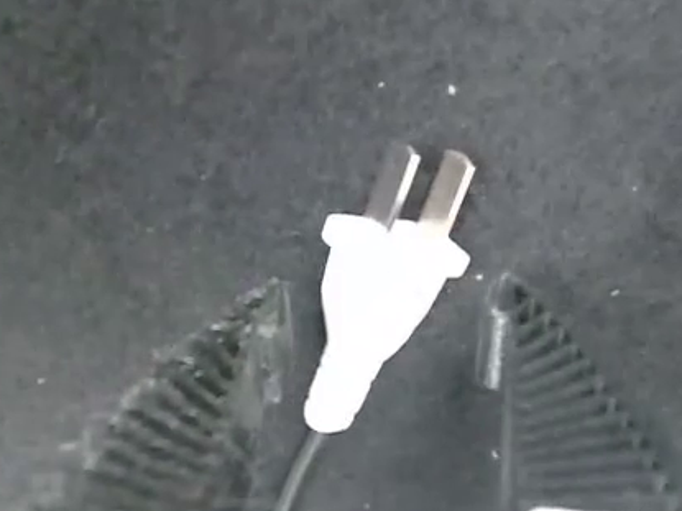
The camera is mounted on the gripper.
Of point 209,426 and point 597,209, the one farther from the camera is point 597,209.
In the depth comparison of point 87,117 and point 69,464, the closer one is point 69,464.
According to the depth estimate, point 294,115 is 12.4 centimetres from the camera.
